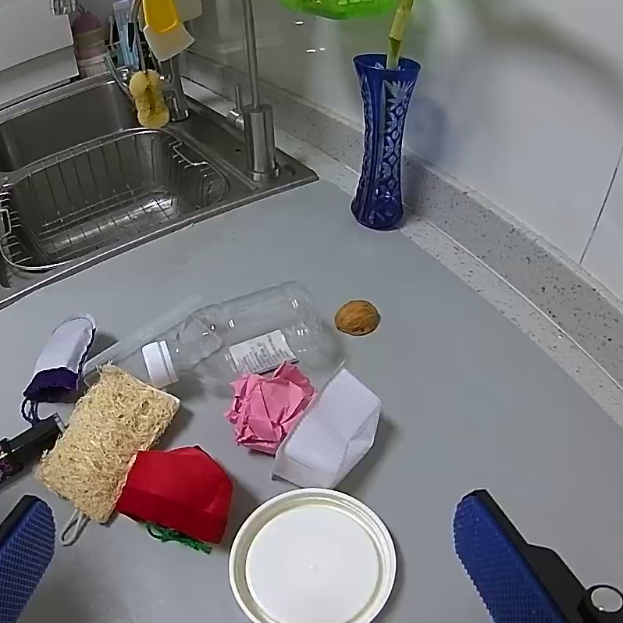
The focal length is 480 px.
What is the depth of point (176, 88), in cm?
66.4
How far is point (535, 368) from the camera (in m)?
0.348
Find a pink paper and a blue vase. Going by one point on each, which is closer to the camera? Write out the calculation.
Pink paper: at (266, 410), depth: about 30.7 cm
Blue vase: at (388, 89), depth: about 35.3 cm
Depths: 30.7 < 35.3
Answer: pink paper
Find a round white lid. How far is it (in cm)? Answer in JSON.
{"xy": [310, 558], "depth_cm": 26.8}
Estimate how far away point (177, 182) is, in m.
0.698
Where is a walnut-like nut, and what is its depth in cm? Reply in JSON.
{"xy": [357, 318], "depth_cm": 38.0}
